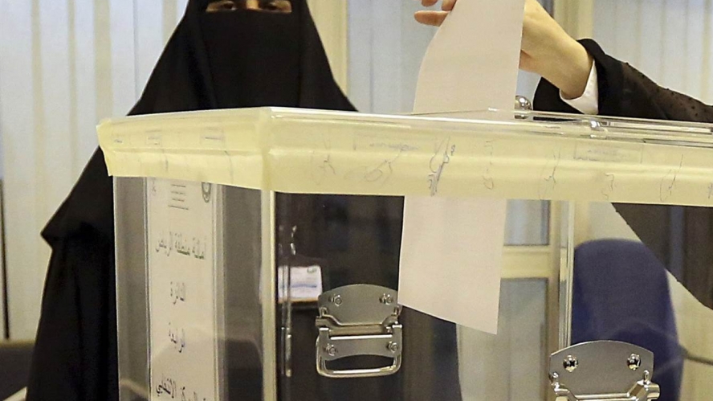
Let me know the depth of the white ballot paper seen at (462, 225). (in cm) Digits only.
89.7

How far apart are the white ballot paper seen at (462, 225) and the metal latch seen at (358, 329) in real space, point to point in cm? Digits only.
12.0

Give the depth of the metal latch seen at (358, 329) relative to the camera. (in cm) Digits only.
91.1

Where along the depth axis is the spot at pixel (530, 250), counting from the camera in cm? Digits only.
94.5

Could you estimate how far the spot at pixel (592, 58) is from the camera in cm? Digits only.
129.7

